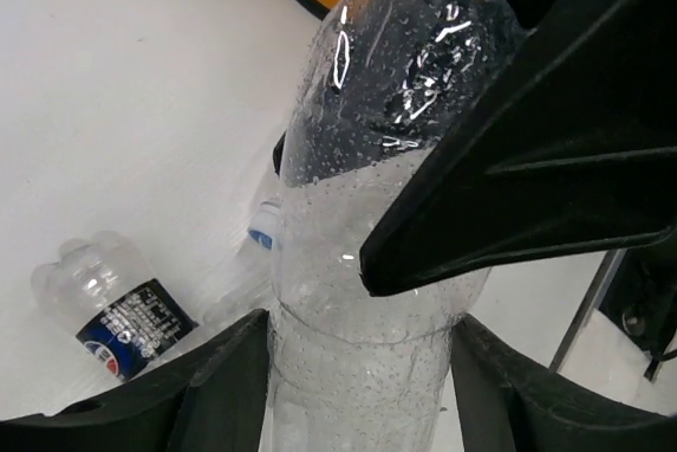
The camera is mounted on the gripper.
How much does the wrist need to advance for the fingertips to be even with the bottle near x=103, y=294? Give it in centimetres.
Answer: ~7.2 centimetres
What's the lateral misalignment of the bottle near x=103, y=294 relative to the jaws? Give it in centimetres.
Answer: left by 15.4 centimetres
